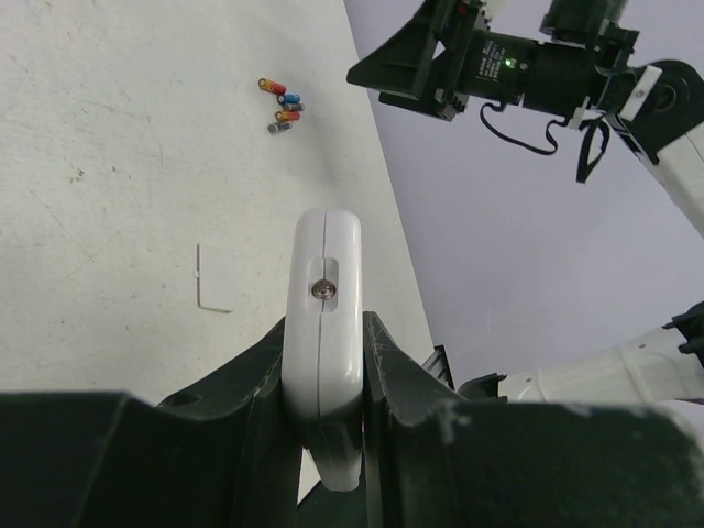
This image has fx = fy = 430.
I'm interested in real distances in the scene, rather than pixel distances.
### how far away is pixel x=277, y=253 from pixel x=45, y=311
221 mm.

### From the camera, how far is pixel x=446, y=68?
390 mm.

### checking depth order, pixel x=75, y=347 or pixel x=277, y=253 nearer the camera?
Pixel x=75, y=347.

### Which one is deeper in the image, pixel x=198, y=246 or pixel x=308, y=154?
Pixel x=308, y=154.

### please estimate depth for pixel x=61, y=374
213 mm.

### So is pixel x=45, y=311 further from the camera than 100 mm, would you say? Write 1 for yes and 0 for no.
1

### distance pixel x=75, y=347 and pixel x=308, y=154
366 mm.

